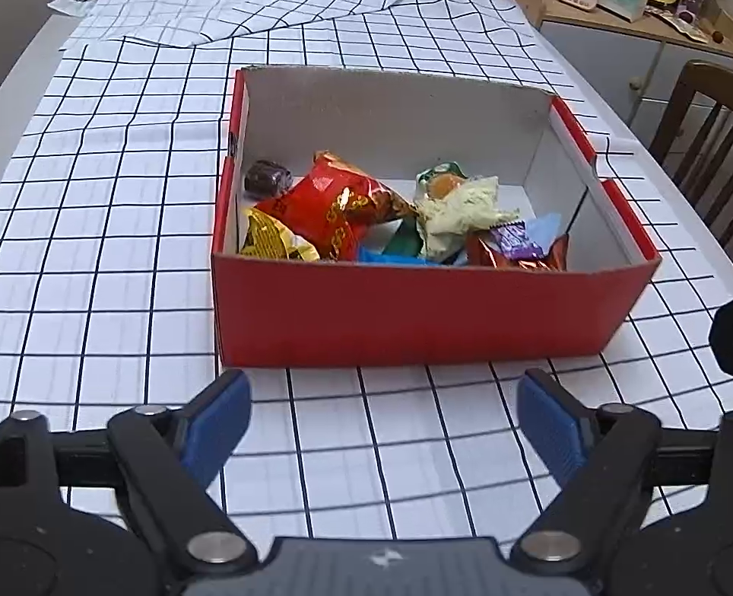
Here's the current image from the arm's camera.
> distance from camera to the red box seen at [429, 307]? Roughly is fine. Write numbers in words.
thirty-three centimetres
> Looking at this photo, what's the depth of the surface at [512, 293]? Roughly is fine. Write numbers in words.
thirty-three centimetres
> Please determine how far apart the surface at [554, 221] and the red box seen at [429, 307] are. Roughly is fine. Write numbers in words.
sixteen centimetres
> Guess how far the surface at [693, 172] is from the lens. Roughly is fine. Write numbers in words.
one hundred two centimetres
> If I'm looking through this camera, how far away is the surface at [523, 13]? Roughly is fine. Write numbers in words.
eighty-seven centimetres
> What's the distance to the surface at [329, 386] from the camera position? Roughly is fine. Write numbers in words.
thirty-seven centimetres
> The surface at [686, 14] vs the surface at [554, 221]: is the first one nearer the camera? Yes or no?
no
